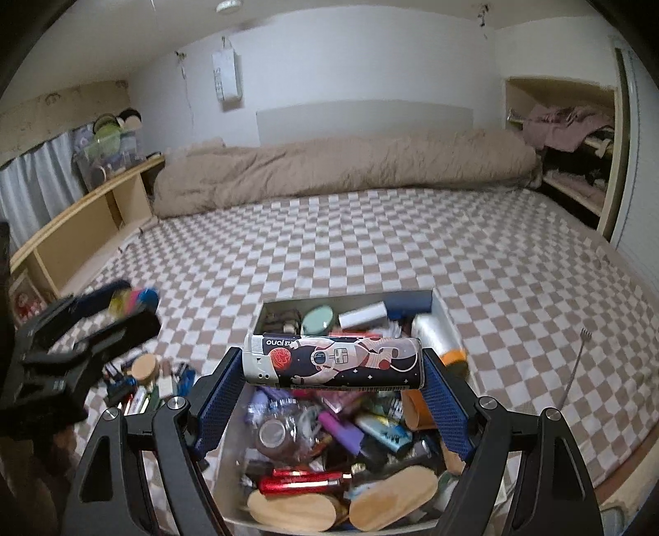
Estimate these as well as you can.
Range to the surface at 368,76?
A: 94.3 cm B: 24.8 cm C: 48.4 cm D: 183.8 cm
A
What distance separates the surface at 232,205 from the camera?
A: 105.4 cm B: 23.9 cm C: 50.2 cm
A
For this image, determine the depth of the surface at 372,388.
A: 10.1 cm B: 4.7 cm
A
Depth to the surface at 174,430, please.
A: 3.0 cm B: 5.9 cm
B
Could you tell me how far apart the surface at 232,205 and the surface at 187,114 really are?
A: 69.2 cm B: 146.3 cm
A
dist the surface at 206,474 to the surface at 470,141?
A: 141.1 cm B: 205.4 cm
A
Please compute the straight-line distance between the surface at 372,388 and the surface at 368,76.
A: 271.5 cm B: 192.8 cm C: 136.9 cm
C
